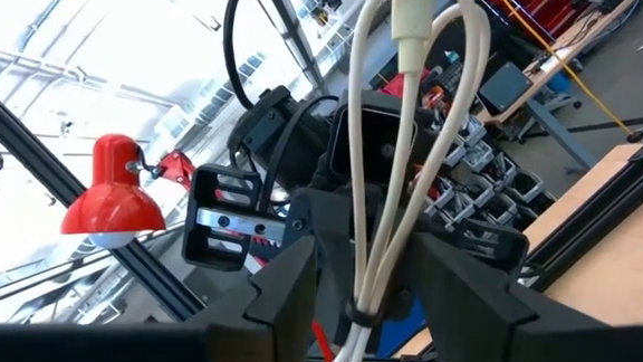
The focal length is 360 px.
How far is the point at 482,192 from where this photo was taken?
2.091 meters

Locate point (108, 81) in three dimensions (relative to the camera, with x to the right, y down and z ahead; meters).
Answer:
(-1.837, -0.864, 3.144)

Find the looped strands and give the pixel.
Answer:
[382,222]

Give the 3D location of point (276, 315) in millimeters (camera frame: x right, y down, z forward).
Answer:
(-8, 22, 60)

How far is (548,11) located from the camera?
4121 millimetres

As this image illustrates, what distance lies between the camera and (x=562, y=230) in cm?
57.2

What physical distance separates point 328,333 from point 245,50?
12.400 feet

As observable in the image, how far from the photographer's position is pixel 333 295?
133mm

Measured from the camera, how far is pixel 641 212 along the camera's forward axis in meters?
0.497

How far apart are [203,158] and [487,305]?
14.059ft

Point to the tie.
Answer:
(355,312)

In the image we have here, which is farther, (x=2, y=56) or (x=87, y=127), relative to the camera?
(x=87, y=127)

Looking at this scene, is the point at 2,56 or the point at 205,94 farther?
the point at 205,94

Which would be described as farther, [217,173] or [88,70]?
[88,70]

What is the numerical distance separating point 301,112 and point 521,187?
2190 mm

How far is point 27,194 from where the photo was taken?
113.83 inches

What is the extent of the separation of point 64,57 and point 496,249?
3.339 m

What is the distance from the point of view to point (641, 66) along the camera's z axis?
286.4 centimetres

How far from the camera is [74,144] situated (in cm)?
324.1
